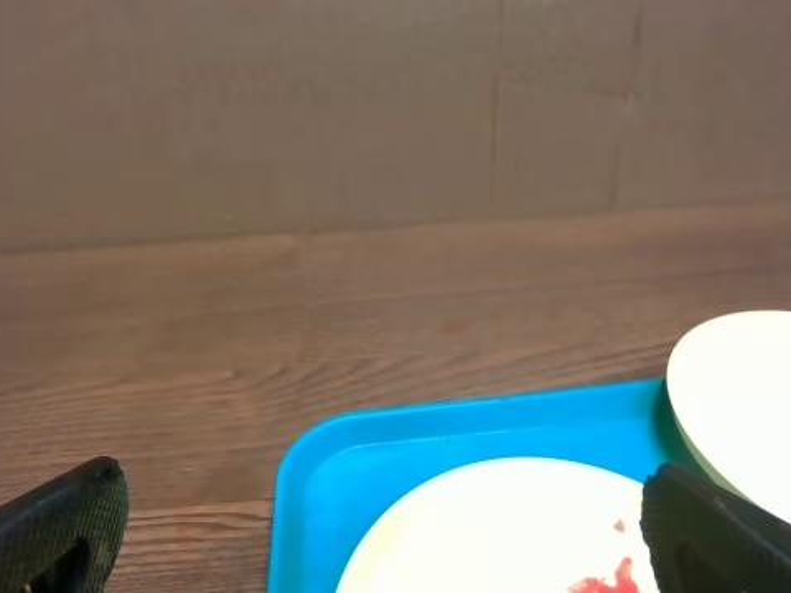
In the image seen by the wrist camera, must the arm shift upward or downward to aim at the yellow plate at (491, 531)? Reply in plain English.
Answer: Should be down.
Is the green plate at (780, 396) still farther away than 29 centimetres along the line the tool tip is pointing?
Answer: nope
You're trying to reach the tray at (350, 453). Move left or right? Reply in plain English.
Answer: Left, I think.
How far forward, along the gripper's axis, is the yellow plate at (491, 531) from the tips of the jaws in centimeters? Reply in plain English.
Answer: Around 11.8 centimetres to go.
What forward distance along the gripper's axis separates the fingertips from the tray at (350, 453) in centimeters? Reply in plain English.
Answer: 17.7 centimetres forward.
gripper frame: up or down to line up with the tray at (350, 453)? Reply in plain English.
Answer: To aim directly at the tray at (350, 453), the end effector must shift, in its own frame, down.
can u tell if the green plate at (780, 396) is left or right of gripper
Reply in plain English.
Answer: My answer: right.
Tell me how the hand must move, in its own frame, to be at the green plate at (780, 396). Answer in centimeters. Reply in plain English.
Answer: Move 24.8 centimetres right, 13.0 centimetres down and 20.3 centimetres forward.
